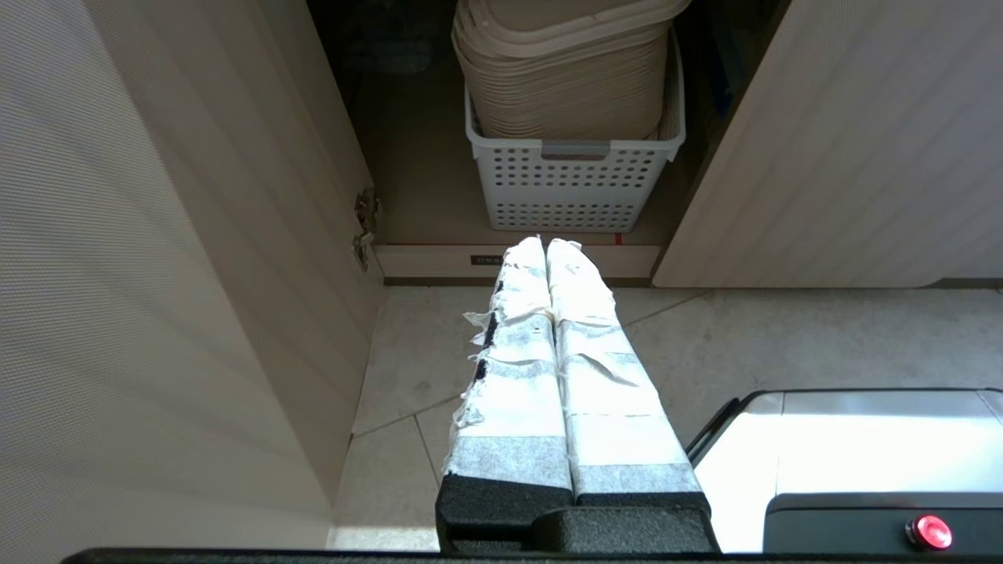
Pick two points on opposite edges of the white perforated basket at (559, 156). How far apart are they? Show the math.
Physical span ≈ 24.7 cm
Edges: (479, 173), (686, 132)
Span in pixels = √((686 − 479)² + (173 − 132)²) = 211 px
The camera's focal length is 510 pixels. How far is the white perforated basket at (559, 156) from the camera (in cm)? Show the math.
Depth = focal length × physical span ÷ span in pixels = 510 × 24.7 ÷ 211 = 59.7 cm
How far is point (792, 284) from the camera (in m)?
0.735
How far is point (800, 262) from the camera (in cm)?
67.8
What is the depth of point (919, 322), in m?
0.754
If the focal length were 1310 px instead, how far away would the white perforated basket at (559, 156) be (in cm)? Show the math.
Depth = focal length × physical span ÷ span in pixels = 1310 × 24.7 ÷ 211 = 153.4 cm
